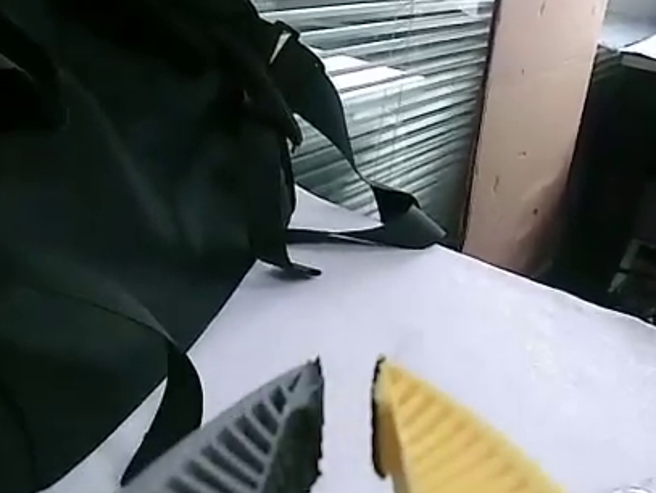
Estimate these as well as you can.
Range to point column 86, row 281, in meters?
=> About 0.326 m from the camera.
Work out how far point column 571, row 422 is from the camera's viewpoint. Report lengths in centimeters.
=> The camera is 39.4 cm from point column 571, row 422.
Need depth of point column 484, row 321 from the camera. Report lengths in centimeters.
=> It's 47.6 cm away.
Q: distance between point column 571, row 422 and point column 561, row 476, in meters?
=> Approximately 0.042 m.
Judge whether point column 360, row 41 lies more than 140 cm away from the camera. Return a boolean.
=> false
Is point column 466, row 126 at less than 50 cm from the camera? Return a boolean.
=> false
